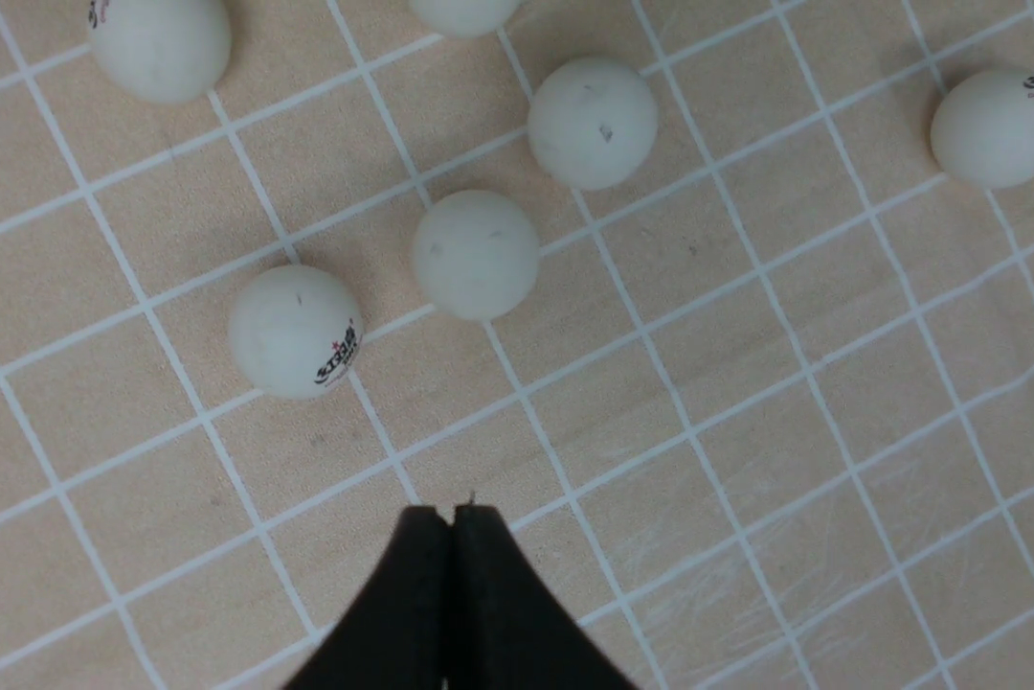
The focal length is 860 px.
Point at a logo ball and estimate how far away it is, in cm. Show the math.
Pixel: (294, 330)
Edge pixels: (278, 397), (310, 267)
Size in pixels = sqrt((310 - 278)^2 + (397 - 267)^2) = 134 px
True size: about 3.9 cm
Depth = focal length * true size / size in pixels = 860 * 3.9 / 134 = 25.0 cm
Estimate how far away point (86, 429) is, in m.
0.268
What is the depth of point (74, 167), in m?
0.269
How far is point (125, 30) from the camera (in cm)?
23.8
